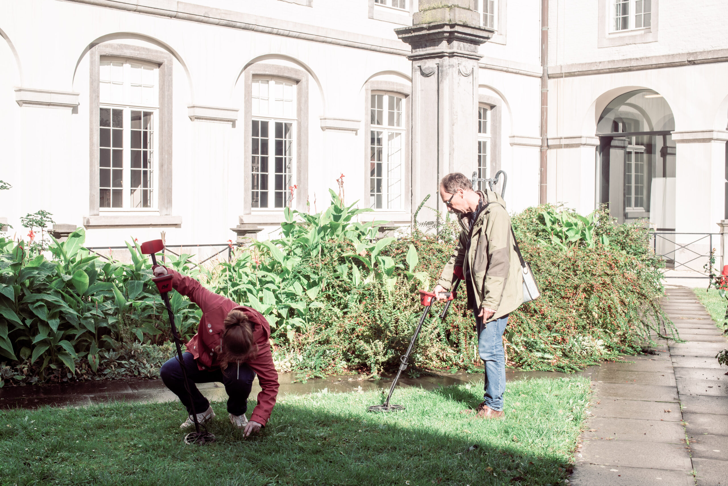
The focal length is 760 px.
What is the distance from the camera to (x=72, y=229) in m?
11.4

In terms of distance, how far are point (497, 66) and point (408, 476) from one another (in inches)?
628

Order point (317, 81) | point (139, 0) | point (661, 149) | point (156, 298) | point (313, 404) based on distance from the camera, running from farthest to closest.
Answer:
point (661, 149) > point (317, 81) > point (139, 0) > point (156, 298) > point (313, 404)

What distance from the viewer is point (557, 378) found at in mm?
6266

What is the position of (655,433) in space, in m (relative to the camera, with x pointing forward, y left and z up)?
(4.81, -1.85, -1.21)

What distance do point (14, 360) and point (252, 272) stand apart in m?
2.23

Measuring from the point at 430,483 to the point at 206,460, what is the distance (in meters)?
1.21

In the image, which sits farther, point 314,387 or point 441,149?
point 441,149

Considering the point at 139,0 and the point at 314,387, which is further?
the point at 139,0

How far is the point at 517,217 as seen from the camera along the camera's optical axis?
10.6 metres

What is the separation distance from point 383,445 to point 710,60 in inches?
604

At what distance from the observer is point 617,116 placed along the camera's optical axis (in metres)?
19.2

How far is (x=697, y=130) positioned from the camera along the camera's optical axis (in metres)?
16.8

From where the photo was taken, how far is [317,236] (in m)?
7.40

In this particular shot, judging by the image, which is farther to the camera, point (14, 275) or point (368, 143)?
point (368, 143)

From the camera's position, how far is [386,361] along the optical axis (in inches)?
265

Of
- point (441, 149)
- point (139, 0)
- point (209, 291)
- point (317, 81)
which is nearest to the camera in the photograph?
point (209, 291)

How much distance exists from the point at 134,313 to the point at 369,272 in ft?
7.09

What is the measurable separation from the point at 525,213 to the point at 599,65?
29.9 feet

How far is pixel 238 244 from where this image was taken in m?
10.4

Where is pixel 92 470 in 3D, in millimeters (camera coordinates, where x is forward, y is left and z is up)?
(3881, 1389, -1166)

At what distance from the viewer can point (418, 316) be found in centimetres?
668

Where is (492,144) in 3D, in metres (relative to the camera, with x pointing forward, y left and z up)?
(19.19, -3.26, 2.50)
